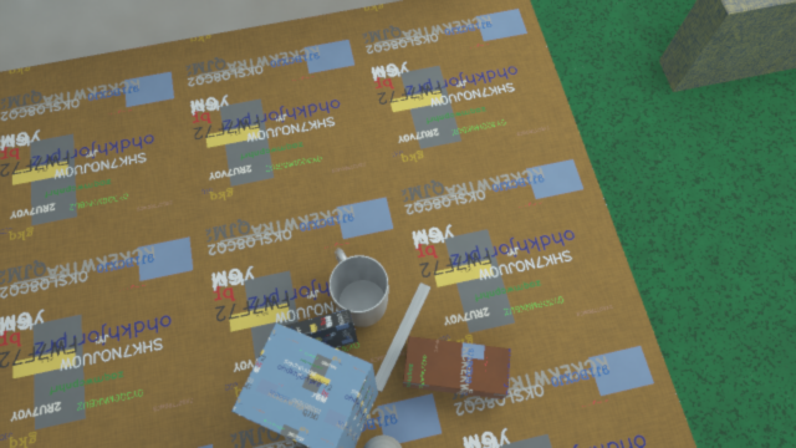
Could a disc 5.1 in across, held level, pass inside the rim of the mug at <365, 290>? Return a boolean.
False

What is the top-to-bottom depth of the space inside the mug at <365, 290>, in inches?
3.9

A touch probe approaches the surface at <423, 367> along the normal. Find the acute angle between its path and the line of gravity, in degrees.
0

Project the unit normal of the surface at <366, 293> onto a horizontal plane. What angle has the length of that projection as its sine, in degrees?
0

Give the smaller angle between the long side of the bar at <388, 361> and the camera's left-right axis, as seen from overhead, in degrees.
65

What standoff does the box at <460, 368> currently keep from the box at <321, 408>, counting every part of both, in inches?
1.4

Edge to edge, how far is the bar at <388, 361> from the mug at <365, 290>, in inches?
1.1

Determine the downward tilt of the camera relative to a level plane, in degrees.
68

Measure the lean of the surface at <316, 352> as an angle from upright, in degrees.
90

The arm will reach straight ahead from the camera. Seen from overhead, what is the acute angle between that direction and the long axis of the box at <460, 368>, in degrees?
83

